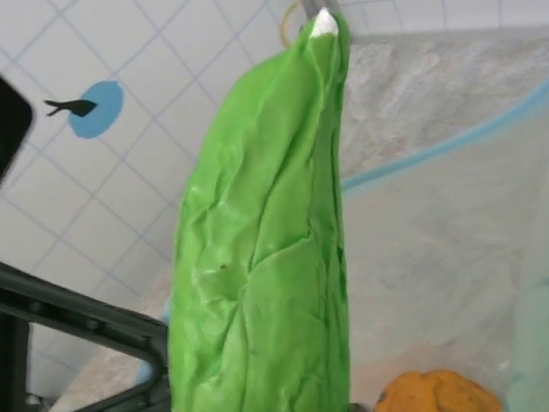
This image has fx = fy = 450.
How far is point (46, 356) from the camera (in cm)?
62.6
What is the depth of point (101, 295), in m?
0.650
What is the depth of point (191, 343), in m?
0.085
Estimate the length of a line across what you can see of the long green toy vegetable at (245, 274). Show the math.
Physical size: about 3.4 cm
Endpoints: (173, 275), (345, 274)
Size in pixels = sqrt((345 - 173)^2 + (275 - 274)^2) = 172 px
